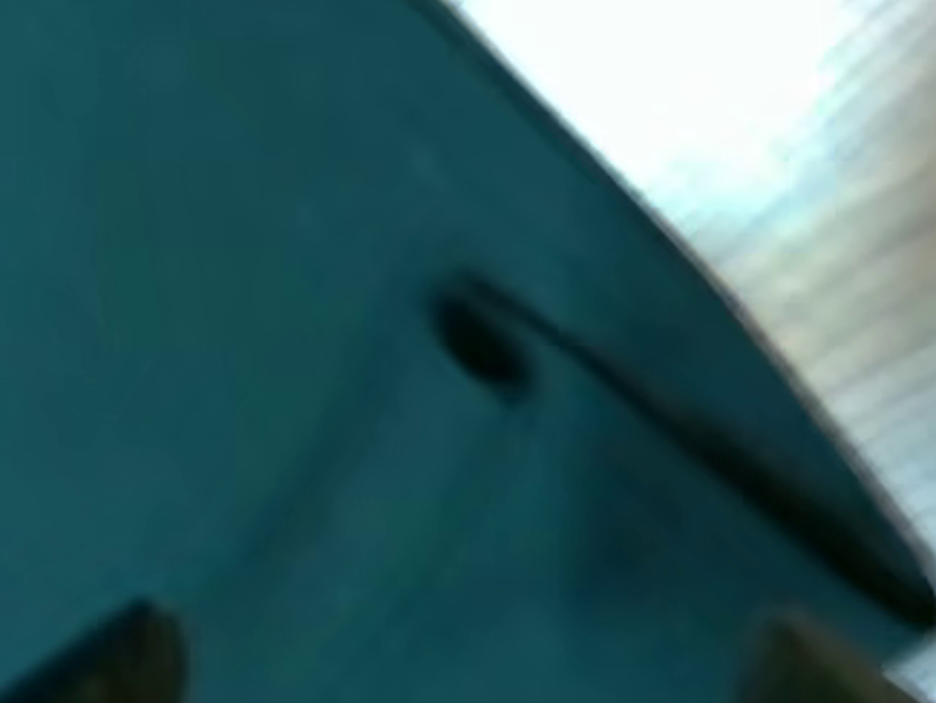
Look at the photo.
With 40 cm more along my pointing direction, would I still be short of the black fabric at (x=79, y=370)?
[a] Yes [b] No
[b] No
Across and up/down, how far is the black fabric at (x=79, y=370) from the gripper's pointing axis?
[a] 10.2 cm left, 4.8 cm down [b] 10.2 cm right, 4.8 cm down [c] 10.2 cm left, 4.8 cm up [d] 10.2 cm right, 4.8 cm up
[a] 10.2 cm left, 4.8 cm down
